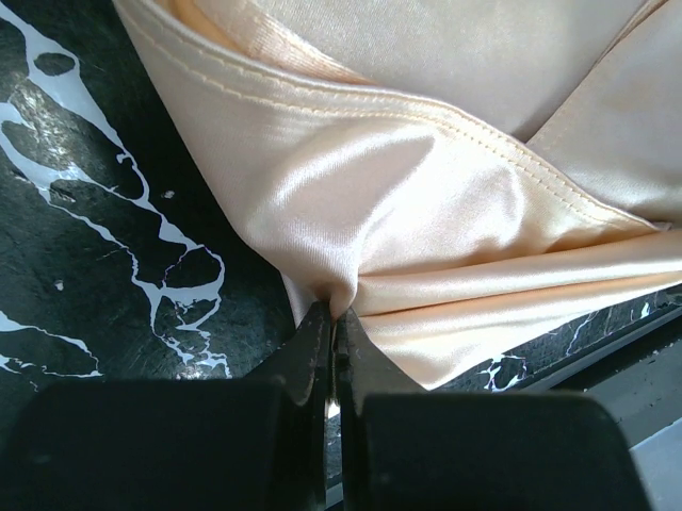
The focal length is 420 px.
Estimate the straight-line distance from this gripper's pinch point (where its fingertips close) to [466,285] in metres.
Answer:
0.05

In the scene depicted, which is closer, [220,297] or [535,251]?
[220,297]

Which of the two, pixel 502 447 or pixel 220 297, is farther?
pixel 220 297

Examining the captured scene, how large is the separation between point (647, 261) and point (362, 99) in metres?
0.14

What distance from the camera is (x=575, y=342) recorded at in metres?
0.24

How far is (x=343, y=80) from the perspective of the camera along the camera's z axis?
11.2 centimetres

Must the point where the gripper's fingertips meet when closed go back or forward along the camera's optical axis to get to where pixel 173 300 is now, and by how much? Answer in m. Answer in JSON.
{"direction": "back", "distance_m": 0.020}

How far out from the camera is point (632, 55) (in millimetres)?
145

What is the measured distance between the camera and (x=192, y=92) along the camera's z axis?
10.1cm

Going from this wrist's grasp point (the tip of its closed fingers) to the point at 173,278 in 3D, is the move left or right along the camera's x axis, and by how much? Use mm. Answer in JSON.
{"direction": "left", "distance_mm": 49}

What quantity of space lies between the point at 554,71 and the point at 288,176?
0.319 feet

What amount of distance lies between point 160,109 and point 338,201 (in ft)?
0.17

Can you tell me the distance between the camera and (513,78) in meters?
0.13

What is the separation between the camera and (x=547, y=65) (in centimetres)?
13.5

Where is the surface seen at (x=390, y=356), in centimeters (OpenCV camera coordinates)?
(1.1, 2.2, 9.4)

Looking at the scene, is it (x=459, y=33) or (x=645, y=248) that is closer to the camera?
(x=459, y=33)

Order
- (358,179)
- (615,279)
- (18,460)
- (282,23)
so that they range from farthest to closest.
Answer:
(615,279) → (358,179) → (282,23) → (18,460)

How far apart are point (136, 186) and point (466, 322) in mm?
119

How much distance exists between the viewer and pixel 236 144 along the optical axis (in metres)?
0.11

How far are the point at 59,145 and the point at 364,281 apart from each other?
9.3 centimetres

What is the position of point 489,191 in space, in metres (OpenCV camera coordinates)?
(0.052, -0.024, 0.146)

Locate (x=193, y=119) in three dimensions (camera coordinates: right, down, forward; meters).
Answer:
(-0.038, -0.035, 0.104)

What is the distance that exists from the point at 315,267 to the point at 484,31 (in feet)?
0.28

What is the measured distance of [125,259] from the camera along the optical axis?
0.12 meters

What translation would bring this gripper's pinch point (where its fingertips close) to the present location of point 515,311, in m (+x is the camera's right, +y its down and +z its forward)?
(0.069, 0.001, 0.011)

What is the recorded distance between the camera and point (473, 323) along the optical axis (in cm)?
15.7

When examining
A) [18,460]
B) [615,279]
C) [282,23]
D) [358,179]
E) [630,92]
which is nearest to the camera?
[18,460]
